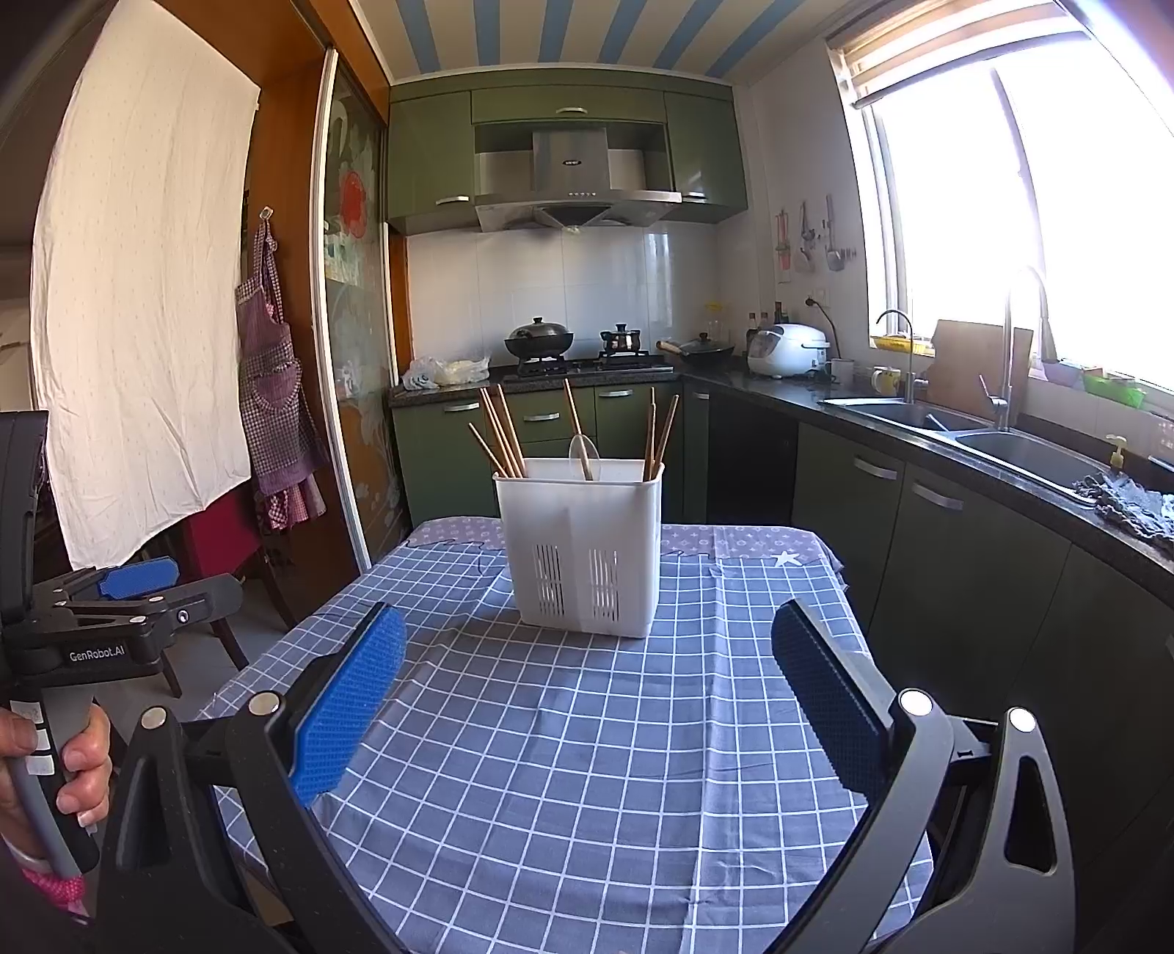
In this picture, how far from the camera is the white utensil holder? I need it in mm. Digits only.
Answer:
383
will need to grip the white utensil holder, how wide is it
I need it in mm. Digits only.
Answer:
138
